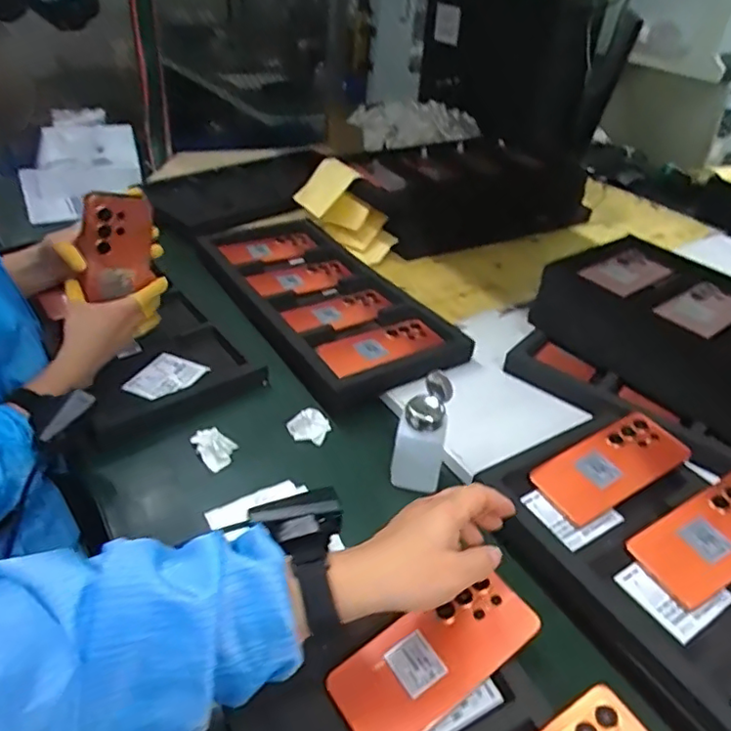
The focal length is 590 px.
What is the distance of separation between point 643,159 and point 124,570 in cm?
152.5

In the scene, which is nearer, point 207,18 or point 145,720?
point 145,720

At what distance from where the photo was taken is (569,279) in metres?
0.756

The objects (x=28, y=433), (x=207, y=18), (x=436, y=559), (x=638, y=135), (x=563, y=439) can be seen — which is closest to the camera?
(x=436, y=559)

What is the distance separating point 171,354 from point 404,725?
18.84 inches

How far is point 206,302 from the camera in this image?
758 millimetres

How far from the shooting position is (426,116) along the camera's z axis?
1139 mm

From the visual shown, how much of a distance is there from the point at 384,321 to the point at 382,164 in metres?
0.337

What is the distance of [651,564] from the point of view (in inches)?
21.28

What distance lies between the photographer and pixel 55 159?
0.920 metres

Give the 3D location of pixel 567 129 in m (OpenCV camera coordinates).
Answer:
(0.441, -0.516, 1.290)

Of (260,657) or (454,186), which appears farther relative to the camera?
(454,186)

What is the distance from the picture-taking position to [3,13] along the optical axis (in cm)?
38.6

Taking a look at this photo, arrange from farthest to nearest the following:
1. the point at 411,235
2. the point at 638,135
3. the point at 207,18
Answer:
the point at 638,135
the point at 207,18
the point at 411,235

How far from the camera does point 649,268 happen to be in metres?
0.799

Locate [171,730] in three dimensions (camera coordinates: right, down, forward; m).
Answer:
(-0.117, 0.220, 0.356)

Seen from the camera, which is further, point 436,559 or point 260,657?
point 436,559

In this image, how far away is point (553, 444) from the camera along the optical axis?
2.103ft

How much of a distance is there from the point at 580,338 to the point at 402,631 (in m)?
0.442

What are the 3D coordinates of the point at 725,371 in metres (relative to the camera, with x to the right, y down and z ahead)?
(0.410, 0.007, 0.672)

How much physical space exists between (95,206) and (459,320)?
0.508 m

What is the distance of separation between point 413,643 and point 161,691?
0.679ft

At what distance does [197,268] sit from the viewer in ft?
2.582
